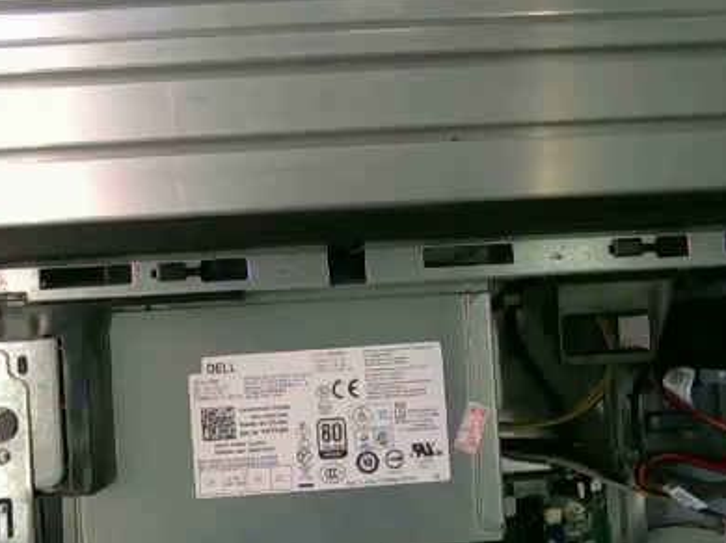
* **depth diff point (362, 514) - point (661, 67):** -19.4cm
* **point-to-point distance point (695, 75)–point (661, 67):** 1.8cm
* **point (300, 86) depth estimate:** 39.2cm
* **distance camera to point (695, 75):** 41.4cm
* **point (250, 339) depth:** 22.0cm
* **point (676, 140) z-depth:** 40.9cm
